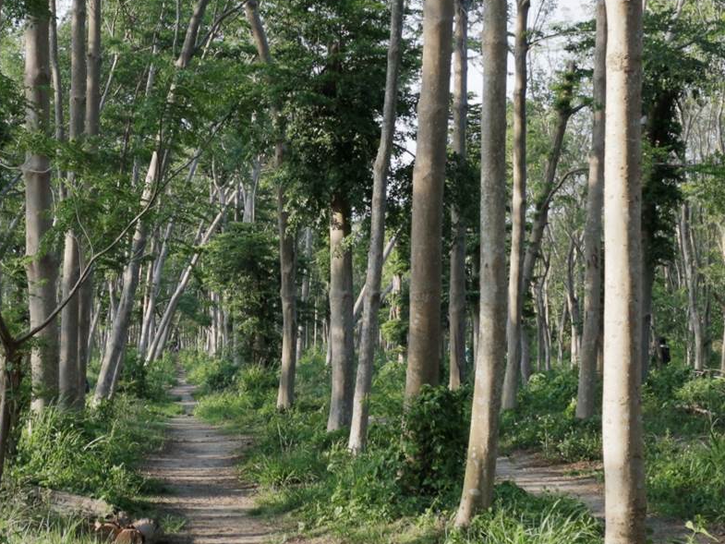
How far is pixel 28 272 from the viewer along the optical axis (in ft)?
42.6

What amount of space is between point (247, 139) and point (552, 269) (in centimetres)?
4417

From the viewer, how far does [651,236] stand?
23.4m

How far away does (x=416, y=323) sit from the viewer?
11449 mm

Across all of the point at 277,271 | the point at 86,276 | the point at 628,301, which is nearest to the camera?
the point at 628,301

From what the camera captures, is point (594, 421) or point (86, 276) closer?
point (86, 276)

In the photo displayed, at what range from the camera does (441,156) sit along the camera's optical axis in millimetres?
10993

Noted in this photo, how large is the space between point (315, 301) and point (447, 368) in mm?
15544

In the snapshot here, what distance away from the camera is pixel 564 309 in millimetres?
55045

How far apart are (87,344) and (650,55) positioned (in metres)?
10.8

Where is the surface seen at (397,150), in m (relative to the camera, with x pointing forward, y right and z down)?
(19.04, 0.54, -2.07)

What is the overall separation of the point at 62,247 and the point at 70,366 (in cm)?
273

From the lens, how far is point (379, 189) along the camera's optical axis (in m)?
15.3

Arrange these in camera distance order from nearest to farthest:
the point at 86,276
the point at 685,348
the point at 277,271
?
the point at 86,276 → the point at 277,271 → the point at 685,348

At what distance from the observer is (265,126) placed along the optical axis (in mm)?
17925

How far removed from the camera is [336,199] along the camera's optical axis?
61.9 feet

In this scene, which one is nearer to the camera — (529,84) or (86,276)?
(86,276)

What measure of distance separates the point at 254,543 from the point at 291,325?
11.7 meters

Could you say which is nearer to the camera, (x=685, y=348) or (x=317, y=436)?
(x=317, y=436)

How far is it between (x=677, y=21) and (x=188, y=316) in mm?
41943

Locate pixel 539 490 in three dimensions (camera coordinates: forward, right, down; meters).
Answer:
(13.09, 1.89, 2.41)

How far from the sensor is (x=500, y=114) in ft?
34.2

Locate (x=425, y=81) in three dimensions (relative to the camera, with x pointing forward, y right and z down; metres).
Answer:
(10.69, 0.56, -1.80)
